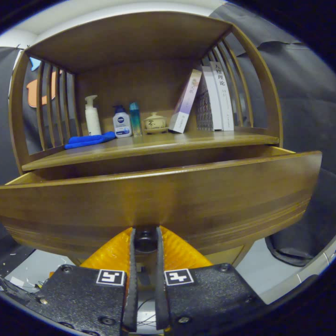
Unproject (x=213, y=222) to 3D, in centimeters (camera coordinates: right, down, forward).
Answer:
(5.2, 6.8, 14.9)

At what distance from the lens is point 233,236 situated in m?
0.161

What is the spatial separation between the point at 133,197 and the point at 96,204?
0.126 feet

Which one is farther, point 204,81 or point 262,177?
point 204,81

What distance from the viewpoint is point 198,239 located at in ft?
0.503

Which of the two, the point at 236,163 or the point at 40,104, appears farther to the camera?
the point at 40,104

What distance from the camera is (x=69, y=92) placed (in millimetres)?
425

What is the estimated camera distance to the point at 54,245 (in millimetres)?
135

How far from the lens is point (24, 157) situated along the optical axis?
20.8 cm

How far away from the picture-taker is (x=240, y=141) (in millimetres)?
237

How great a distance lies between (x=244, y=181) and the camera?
138 millimetres

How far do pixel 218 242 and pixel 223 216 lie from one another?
1.86 inches

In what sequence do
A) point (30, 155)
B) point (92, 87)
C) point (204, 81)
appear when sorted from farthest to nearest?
1. point (92, 87)
2. point (204, 81)
3. point (30, 155)

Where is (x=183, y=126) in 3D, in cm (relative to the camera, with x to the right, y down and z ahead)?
(4.6, -13.3, 40.9)

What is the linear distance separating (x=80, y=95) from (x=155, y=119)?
1.145 ft

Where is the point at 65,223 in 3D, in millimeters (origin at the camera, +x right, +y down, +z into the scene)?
(-114, 73, 129)

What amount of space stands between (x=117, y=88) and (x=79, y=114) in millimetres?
198

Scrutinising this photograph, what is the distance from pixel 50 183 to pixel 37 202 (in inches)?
1.54

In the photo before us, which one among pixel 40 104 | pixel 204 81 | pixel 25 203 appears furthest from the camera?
pixel 204 81

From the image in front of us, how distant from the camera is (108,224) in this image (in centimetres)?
13.5

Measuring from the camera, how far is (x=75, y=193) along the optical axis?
4.77 inches

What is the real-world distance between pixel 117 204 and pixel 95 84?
0.589m

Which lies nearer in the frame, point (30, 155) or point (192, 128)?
point (30, 155)
